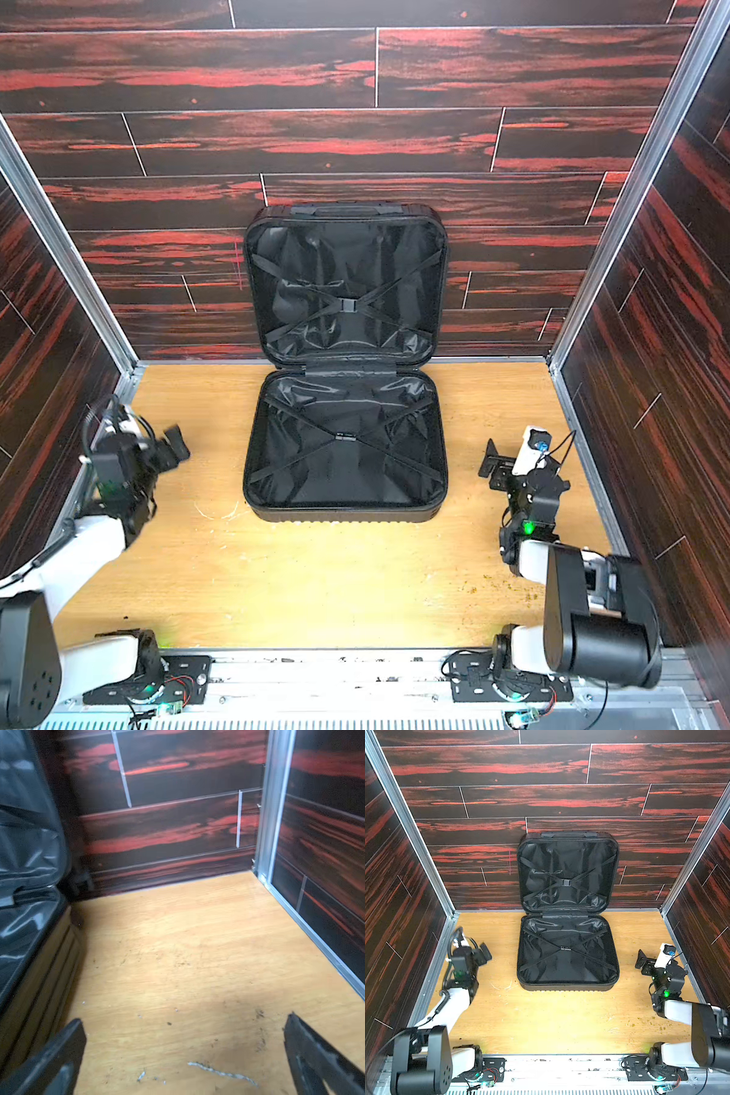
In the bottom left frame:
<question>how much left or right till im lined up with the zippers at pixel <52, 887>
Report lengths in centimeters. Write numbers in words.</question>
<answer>nineteen centimetres left</answer>
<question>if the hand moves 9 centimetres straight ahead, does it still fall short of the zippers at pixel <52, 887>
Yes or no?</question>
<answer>yes</answer>
